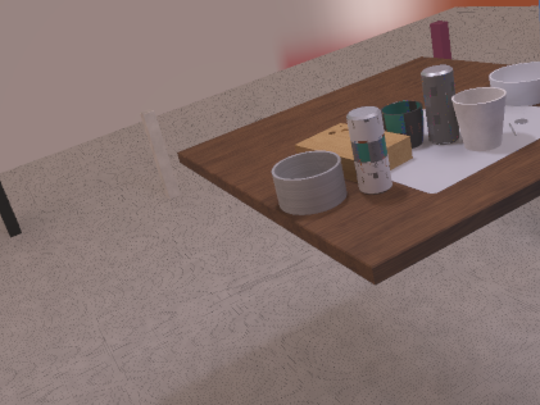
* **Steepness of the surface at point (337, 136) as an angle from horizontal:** 1°
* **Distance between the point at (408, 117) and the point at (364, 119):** 188 mm
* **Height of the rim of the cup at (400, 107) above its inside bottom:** 65 mm
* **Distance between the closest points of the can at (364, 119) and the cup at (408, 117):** 119 mm
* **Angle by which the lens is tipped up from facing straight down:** 65°
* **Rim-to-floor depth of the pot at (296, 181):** 57 mm
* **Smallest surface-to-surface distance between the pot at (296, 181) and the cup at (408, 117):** 147 mm
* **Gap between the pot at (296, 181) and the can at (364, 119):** 21 mm
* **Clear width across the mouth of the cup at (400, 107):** 68 mm
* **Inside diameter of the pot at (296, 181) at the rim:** 105 mm
